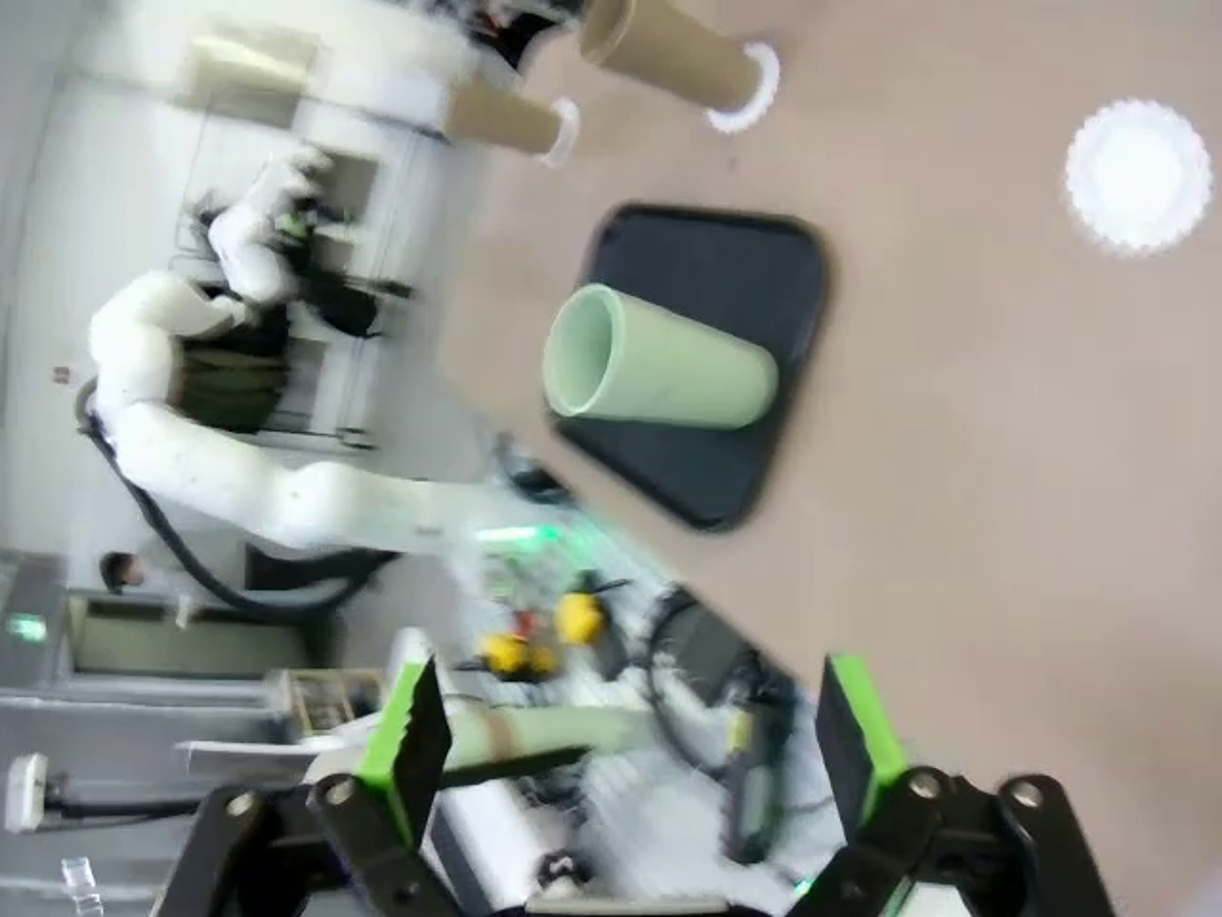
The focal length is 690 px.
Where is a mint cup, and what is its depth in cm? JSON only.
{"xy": [625, 358], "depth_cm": 42.9}
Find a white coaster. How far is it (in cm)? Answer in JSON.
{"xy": [728, 123], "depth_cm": 59.2}
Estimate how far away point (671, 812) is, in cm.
77.2
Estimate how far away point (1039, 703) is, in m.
0.34
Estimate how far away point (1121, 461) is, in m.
0.31
